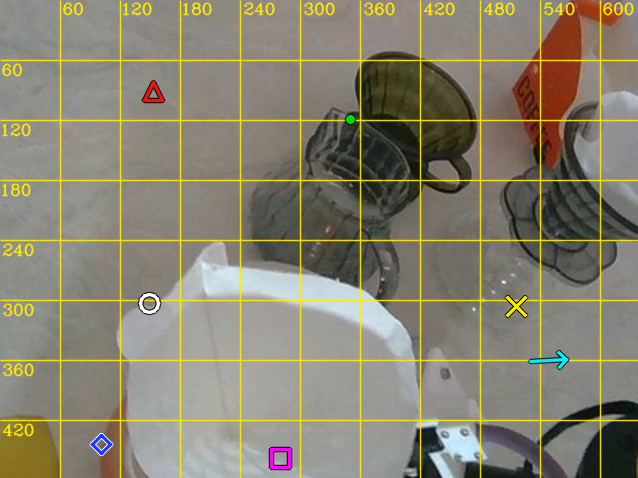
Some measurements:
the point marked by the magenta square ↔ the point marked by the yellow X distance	345 mm
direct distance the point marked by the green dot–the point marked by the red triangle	169 mm
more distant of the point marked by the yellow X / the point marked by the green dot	the point marked by the yellow X
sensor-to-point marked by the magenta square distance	203 mm
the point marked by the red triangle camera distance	468 mm
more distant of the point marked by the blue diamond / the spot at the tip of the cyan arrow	the spot at the tip of the cyan arrow
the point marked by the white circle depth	388 mm
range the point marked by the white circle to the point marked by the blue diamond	91 mm
